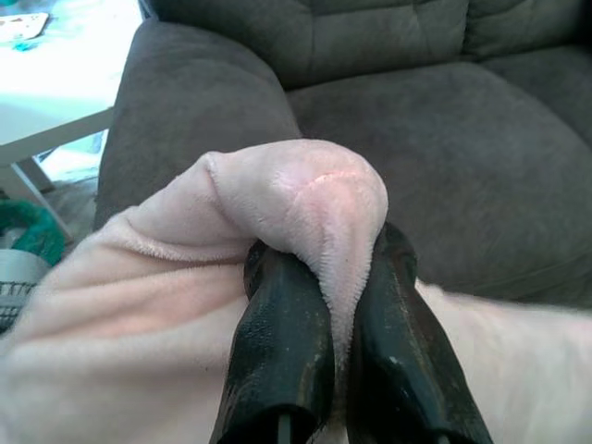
How far is the point at (x=42, y=187) from where the picture was taken?
About 117.2 cm.
is the point at (x=275, y=252) closer than 10 cm to the camera
(Y/N)
Y.
The point at (x=319, y=41) is less than 100 cm from camera, true? (Y/N)
Y.
If I'm looking through this camera, how far away is the point at (x=224, y=164)?
About 9.3 cm.
